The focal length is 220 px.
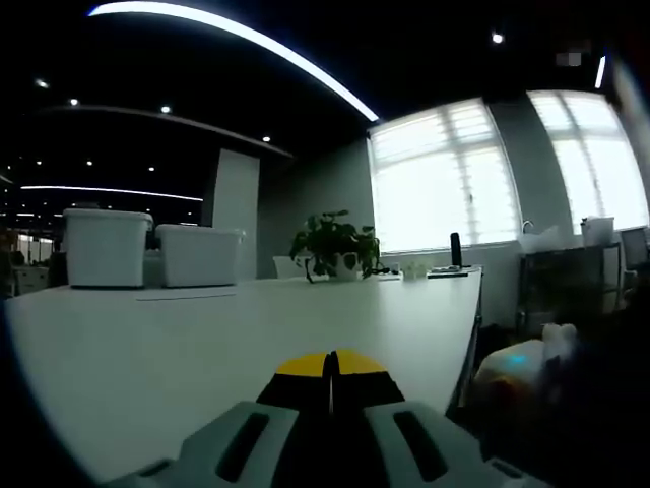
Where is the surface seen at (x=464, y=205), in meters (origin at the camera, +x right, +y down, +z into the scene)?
(1.412, -0.441, 1.923)

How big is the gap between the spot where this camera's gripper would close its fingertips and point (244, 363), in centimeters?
8.4

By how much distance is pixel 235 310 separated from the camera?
359 millimetres

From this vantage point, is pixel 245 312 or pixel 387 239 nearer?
pixel 245 312

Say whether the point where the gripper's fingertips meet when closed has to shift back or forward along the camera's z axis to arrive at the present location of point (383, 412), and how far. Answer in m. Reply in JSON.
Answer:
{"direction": "back", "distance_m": 0.071}

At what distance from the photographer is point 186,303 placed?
393 mm

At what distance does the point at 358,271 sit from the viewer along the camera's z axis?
950 millimetres

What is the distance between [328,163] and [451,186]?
1891 millimetres

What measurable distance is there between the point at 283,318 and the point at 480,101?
2.98 metres

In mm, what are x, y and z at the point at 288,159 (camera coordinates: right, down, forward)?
(-796, -1669, 3758)

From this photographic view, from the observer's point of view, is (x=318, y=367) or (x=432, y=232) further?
(x=432, y=232)

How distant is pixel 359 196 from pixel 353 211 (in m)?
0.22

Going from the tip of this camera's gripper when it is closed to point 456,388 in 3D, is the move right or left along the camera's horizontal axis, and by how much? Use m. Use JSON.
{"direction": "right", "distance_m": 0.079}

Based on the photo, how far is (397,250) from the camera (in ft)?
8.04

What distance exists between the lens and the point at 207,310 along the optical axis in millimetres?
346

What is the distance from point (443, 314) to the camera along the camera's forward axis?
252 mm

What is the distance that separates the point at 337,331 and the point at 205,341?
5.96 inches

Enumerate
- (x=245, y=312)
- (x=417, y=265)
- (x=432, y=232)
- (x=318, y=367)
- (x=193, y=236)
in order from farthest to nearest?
(x=432, y=232), (x=417, y=265), (x=193, y=236), (x=245, y=312), (x=318, y=367)

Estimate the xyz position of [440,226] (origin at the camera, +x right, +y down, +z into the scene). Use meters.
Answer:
(1.188, -0.233, 2.117)

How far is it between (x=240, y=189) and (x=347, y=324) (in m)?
3.29

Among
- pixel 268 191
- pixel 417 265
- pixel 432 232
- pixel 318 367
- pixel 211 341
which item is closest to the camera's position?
pixel 318 367

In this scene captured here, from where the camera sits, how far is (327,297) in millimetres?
506

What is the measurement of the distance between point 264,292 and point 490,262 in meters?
2.07

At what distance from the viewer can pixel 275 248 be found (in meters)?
3.83

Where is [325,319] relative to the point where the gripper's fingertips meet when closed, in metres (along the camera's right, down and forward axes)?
(-0.006, 0.053, 0.174)

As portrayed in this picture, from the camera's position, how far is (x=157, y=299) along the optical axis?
404 mm

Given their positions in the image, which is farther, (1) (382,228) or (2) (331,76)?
(1) (382,228)
